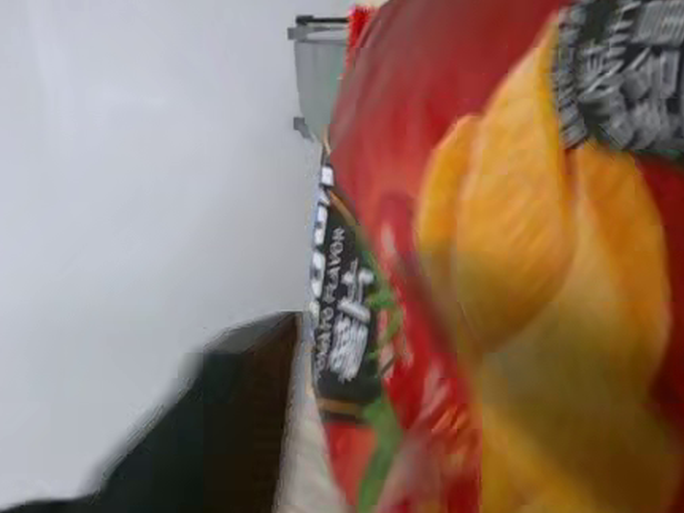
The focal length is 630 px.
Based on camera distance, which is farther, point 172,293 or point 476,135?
point 172,293

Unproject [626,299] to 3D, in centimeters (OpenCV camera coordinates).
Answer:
(3.4, 0.5, 7.2)

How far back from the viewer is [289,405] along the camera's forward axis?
0.100 m

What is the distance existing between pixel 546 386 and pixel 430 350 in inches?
1.08

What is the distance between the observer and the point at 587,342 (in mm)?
74

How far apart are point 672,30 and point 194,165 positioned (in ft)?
2.811

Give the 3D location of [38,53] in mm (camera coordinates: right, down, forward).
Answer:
(-370, -250, 812)

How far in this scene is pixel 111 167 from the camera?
2.837 feet

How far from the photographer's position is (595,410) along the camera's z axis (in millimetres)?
72

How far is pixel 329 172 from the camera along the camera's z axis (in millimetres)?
153

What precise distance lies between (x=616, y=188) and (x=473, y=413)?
3.7 cm

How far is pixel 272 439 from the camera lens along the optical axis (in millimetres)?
89

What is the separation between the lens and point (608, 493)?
0.221ft

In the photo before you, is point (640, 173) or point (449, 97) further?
point (449, 97)

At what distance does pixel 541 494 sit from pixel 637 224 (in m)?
0.035

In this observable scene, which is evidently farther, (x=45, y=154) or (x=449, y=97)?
(x=45, y=154)

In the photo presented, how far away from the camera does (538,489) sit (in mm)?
73
